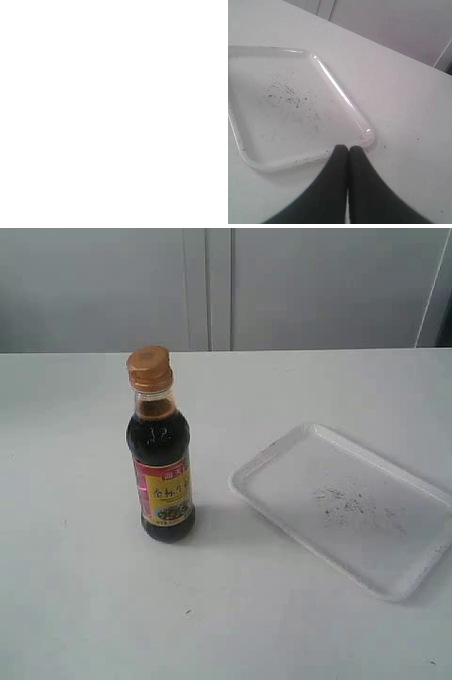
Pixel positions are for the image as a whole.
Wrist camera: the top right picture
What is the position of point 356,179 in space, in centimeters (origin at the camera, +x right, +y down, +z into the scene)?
(0.6, 2.4, 8.7)

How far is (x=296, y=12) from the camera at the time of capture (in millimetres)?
689

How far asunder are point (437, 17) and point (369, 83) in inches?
23.77

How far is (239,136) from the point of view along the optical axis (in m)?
0.303

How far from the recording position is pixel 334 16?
1.070 m

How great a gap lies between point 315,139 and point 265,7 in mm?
468

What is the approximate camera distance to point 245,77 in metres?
0.397

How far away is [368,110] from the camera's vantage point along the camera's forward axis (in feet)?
1.436

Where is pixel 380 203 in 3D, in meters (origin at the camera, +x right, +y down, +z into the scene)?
(0.012, 0.027, 0.072)

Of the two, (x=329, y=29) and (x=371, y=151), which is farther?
(x=329, y=29)

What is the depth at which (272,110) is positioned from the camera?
0.358m

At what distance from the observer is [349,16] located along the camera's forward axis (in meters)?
1.047

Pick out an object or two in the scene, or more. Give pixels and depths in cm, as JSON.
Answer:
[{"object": "tray", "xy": [237, 130], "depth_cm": 30.8}]

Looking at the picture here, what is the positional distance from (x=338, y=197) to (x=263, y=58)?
42.4 cm

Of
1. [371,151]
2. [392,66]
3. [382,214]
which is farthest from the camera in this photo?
[392,66]

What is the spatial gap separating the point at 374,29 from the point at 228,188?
3.058ft

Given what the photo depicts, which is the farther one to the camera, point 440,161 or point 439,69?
point 439,69

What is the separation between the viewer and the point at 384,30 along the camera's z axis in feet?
3.351
